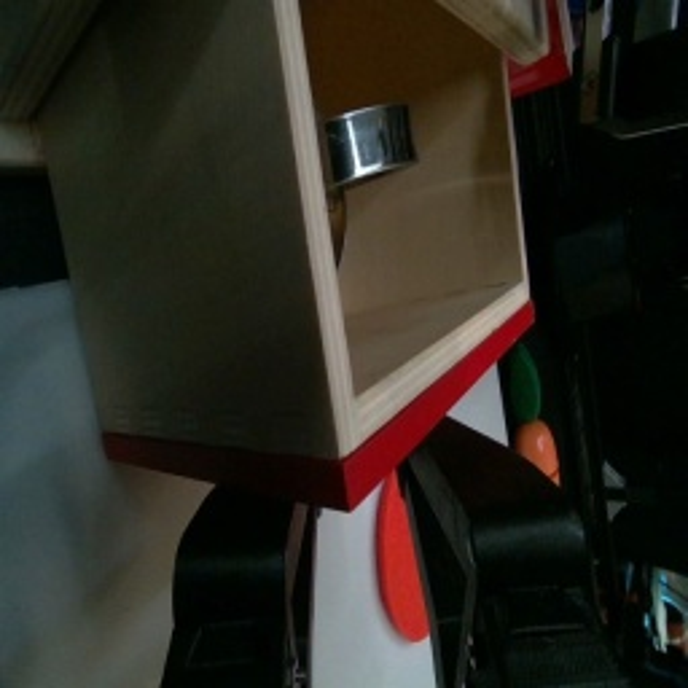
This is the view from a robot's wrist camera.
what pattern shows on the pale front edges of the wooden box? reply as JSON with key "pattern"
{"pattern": "thin layered stripes, like plywood"}
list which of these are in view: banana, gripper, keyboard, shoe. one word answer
Gripper
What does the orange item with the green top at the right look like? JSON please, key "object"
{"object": "toy carrot"}
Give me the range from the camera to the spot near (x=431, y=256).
roughly 140 mm
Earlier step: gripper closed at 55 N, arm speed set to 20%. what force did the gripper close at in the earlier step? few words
It closed at 55 N
